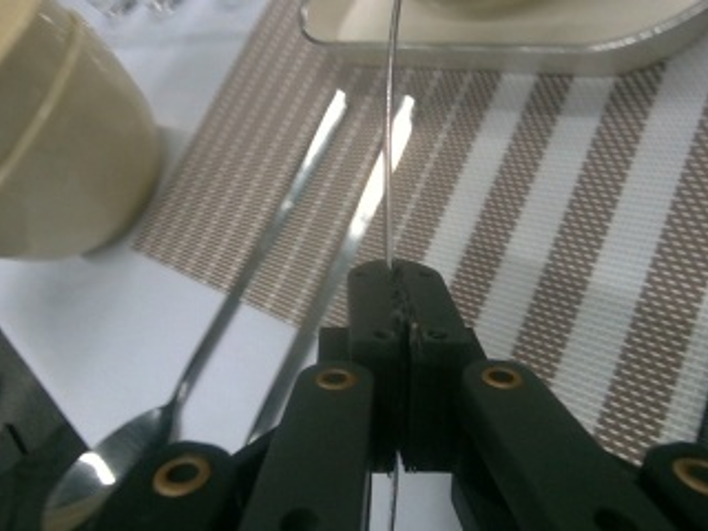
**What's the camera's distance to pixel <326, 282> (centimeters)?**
16.0 centimeters

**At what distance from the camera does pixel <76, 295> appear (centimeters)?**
23.8 centimeters

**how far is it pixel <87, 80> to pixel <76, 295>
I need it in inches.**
4.2 inches

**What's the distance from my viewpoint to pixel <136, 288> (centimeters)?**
21.4 centimeters

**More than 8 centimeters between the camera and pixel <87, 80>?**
yep

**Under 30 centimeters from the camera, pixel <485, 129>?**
yep

